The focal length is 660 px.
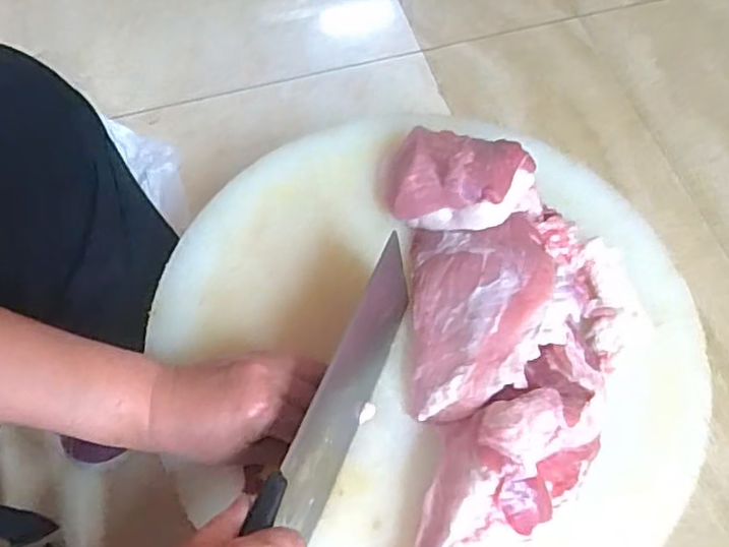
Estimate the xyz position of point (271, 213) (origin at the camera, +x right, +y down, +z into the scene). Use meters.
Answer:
(-0.076, -0.049, 0.541)

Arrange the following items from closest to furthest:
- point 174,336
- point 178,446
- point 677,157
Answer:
point 178,446
point 174,336
point 677,157

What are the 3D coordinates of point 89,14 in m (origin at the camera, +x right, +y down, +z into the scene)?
(-0.449, -0.423, 1.083)

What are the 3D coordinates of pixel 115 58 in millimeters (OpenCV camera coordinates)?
(-387, -334, 1029)

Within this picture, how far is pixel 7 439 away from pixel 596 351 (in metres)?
0.614

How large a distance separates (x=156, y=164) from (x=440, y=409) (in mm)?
542

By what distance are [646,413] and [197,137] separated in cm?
72.7

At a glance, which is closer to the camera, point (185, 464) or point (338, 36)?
point (185, 464)

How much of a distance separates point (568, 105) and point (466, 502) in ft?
2.459

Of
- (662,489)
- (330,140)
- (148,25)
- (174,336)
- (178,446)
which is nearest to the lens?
(178,446)

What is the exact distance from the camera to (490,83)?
100.7 centimetres

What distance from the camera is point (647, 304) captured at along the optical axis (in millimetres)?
501

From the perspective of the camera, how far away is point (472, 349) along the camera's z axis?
17.15 inches

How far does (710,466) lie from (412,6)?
78.6 cm

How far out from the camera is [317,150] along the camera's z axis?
57.0cm

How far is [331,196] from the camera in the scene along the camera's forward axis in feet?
1.788

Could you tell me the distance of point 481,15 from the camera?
1.054 metres

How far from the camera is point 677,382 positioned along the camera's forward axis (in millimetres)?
480

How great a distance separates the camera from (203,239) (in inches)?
20.87

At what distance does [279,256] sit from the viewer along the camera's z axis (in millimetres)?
528

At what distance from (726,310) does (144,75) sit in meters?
0.877

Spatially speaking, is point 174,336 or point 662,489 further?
point 174,336
